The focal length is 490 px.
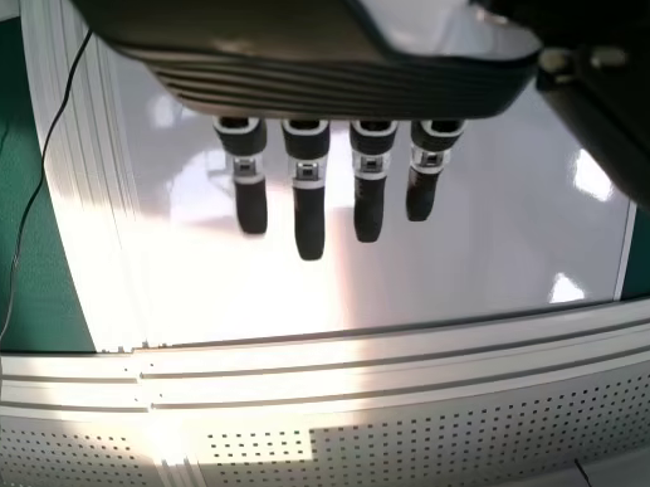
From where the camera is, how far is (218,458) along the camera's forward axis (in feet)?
2.120

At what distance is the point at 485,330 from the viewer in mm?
571

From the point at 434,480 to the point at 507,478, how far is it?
0.126 m

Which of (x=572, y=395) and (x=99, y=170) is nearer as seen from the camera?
(x=99, y=170)

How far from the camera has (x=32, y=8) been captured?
41.5 cm

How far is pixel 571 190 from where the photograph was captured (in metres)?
0.504

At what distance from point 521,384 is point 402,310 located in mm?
202

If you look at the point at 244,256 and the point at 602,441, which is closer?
the point at 244,256

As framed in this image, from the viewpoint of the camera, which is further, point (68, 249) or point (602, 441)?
point (602, 441)

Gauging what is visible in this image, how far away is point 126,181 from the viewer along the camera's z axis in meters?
0.490

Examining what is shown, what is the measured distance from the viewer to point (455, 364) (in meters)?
0.583

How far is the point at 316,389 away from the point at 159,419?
8.61 inches

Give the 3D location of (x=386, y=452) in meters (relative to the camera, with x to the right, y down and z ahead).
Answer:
(0.083, 0.292, 0.647)

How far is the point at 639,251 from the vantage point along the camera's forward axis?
21.46 inches

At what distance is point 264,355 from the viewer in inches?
22.61

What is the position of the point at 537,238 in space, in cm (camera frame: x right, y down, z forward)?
(24.2, -0.4, 52.9)

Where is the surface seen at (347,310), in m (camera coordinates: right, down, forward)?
(0.026, 0.076, 0.561)

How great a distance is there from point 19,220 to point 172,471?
40.9 centimetres

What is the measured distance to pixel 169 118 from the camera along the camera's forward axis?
462 millimetres

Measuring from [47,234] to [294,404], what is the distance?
0.362 meters

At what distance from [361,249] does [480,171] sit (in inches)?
5.98
